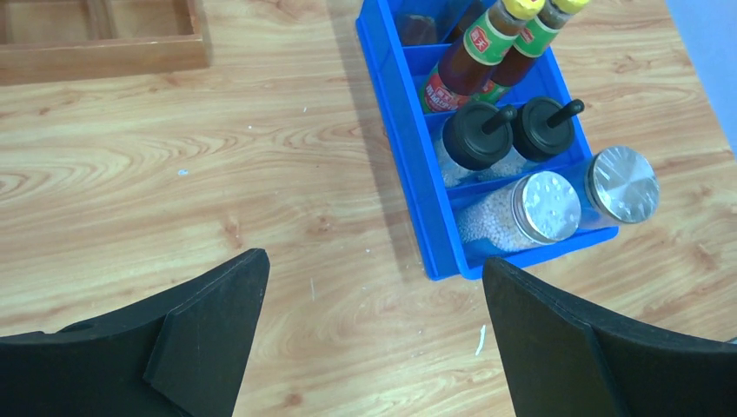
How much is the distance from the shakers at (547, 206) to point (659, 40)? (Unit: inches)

roughly 22.2 inches

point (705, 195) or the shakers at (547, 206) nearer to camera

the shakers at (547, 206)

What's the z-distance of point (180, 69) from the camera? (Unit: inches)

roughly 15.6 inches

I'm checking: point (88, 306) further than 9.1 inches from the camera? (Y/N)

Y

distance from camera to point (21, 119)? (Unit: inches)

roughly 13.6 inches

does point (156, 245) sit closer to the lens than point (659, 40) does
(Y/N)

Y

